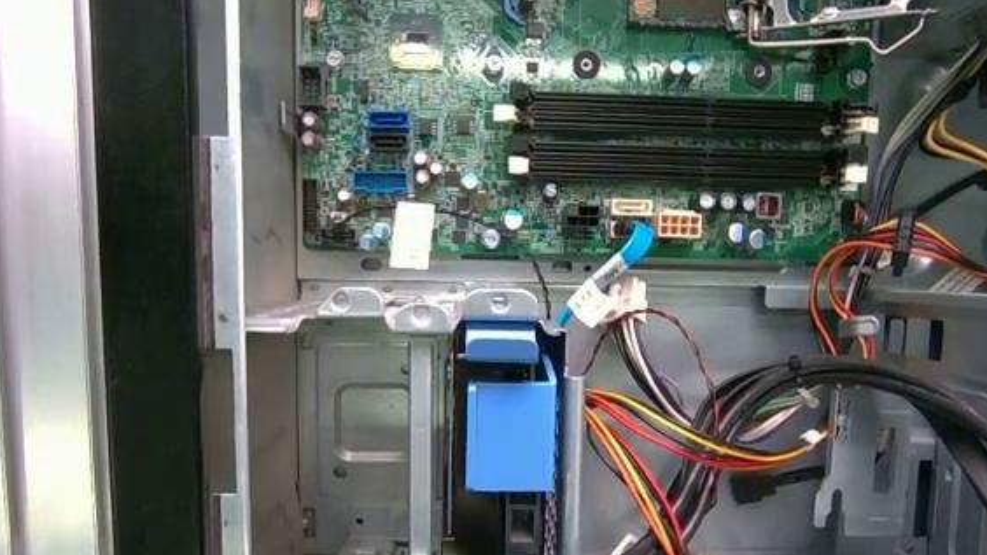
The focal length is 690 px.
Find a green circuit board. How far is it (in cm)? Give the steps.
Position in the image: (406, 34)
Opposite edges: (301, 79), (866, 88)
Apparent span = √((866 - 301)² + (88 - 79)²) = 565 px
Real span ≈ 24.2 cm
Distance from the camera = focal length · real span / apparent span = 690 · 24.2 / 565 = 29.6 cm
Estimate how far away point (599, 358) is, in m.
0.31
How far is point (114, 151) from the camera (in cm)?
13.6
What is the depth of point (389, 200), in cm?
29.1
